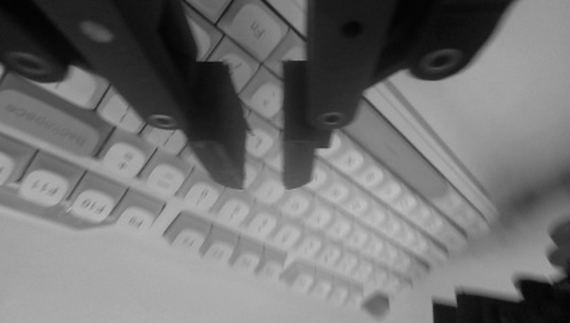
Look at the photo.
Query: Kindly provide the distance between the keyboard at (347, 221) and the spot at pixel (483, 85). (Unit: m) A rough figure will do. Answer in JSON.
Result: {"result_m": 0.12}
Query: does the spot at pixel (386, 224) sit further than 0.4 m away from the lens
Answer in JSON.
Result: {"result": false}
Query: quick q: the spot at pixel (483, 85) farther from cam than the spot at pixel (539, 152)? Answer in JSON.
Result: {"result": false}
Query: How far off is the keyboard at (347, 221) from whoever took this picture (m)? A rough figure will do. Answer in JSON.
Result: {"result_m": 0.18}
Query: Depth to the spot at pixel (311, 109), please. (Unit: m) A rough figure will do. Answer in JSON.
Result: {"result_m": 0.07}
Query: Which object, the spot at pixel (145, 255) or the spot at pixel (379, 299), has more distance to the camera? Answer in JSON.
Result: {"result": "spot at pixel (379, 299)"}
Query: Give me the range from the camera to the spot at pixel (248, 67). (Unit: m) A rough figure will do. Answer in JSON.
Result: {"result_m": 0.12}
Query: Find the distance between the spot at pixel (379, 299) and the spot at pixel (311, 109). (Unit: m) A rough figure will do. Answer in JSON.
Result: {"result_m": 0.22}
